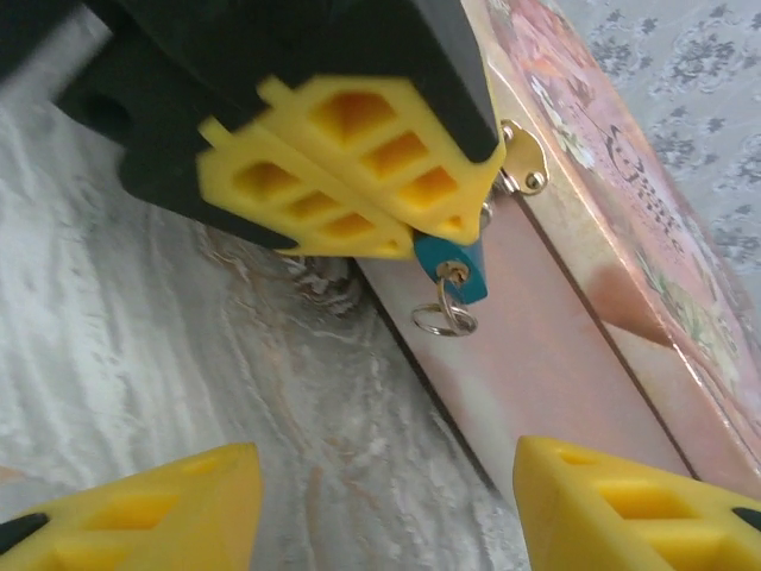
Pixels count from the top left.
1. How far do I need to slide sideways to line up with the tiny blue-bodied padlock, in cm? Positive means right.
1.1
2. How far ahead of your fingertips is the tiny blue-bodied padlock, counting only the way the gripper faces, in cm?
2.9
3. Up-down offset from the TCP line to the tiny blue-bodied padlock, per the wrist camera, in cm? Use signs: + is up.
3.4
